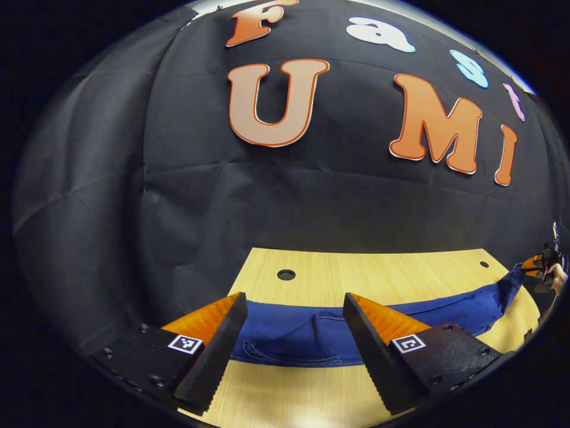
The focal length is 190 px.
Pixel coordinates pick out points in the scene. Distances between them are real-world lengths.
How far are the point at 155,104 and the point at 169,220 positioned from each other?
462mm

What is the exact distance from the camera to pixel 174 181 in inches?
21.67

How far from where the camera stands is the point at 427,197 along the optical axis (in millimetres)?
515

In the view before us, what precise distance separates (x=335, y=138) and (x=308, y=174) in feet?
0.482

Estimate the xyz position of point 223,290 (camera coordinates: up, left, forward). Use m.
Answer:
(-0.359, 0.260, 0.706)

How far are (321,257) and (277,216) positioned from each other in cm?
24.1

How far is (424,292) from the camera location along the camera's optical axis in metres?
0.444

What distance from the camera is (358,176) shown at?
53.1 cm

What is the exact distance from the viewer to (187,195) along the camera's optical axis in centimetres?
58.5

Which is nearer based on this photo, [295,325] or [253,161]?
[295,325]

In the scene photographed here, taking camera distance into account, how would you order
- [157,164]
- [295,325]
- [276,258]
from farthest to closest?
[276,258]
[157,164]
[295,325]

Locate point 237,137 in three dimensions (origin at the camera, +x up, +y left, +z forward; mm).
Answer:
(272, 149, 536)

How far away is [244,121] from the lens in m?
0.503

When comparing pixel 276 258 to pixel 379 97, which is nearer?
pixel 379 97

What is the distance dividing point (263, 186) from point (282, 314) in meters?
0.434

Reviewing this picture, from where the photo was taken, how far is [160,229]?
0.567 m

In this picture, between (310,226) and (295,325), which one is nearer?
(295,325)

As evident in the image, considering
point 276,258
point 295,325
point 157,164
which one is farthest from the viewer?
point 276,258

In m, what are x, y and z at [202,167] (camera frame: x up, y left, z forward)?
(0.171, 0.270, 0.565)

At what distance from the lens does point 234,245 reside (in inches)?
27.88

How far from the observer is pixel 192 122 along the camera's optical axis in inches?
19.06

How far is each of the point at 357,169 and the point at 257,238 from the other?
452mm

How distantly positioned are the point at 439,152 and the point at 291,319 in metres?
0.687
